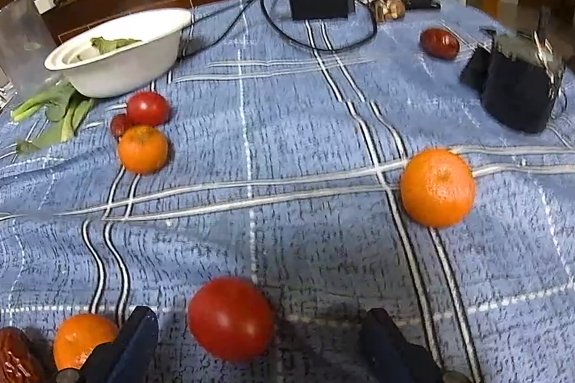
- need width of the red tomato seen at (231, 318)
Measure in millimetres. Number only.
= 32
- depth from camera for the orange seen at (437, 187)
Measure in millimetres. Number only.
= 123
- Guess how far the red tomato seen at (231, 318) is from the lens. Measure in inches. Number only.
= 4.1
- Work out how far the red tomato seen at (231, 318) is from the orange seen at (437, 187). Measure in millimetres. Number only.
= 97
